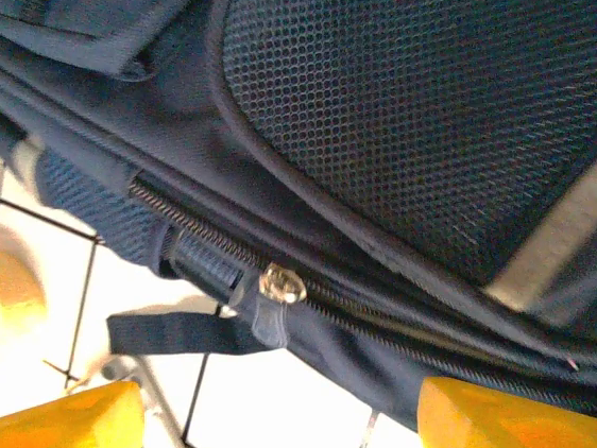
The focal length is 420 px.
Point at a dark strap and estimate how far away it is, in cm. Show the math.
Location: (181, 332)
Edge pixels: (187, 313), (188, 352)
Size in pixels = √((188 - 187)² + (352 - 313)²) = 39 px
True size ≈ 2.4 cm
Distance from the camera = focal length × true size / size in pixels = 420 × 2.4 / 39 = 25.8 cm
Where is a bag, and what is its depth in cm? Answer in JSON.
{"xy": [372, 168], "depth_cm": 11.0}
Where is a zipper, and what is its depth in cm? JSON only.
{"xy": [280, 285], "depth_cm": 12.5}
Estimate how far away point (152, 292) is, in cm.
26.2
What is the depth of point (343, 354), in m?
0.14
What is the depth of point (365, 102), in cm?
11.0
